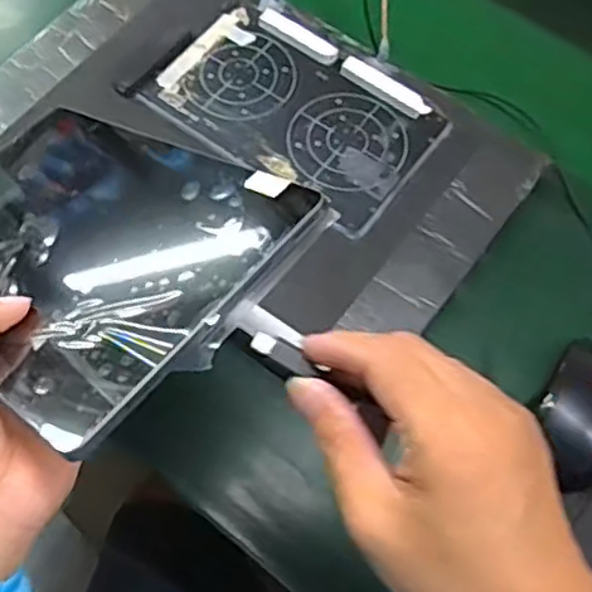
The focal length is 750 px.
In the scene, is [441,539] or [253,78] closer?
[441,539]

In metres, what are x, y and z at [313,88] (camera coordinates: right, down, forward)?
(0.013, -0.163, 0.593)

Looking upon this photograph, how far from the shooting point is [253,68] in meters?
0.599

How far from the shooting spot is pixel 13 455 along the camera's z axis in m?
0.349

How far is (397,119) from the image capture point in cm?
58.3

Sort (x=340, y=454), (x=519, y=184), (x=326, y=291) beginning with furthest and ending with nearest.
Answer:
(x=519, y=184), (x=326, y=291), (x=340, y=454)

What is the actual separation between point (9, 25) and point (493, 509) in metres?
0.572

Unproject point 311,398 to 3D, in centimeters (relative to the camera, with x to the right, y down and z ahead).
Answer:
(0.6, 4.2, 30.7)

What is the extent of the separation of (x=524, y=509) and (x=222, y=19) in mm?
478

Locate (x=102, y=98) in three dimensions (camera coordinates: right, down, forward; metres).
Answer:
(-0.149, -0.152, 0.573)

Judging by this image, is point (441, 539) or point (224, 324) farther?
point (224, 324)

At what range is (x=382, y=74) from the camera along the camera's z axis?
59.3cm

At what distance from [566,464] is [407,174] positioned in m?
0.231

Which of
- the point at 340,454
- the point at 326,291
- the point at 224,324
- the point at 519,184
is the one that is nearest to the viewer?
the point at 340,454

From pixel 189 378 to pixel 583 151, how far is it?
732 millimetres

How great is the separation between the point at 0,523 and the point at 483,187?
0.402 meters

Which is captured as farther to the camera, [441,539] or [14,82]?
[14,82]

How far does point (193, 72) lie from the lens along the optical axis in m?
0.593

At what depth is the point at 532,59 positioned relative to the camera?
1029 mm

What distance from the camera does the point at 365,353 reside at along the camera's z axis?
297 mm

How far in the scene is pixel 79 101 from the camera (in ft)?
1.873

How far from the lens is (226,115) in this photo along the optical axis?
579mm

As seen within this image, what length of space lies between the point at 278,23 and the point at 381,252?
21.8cm
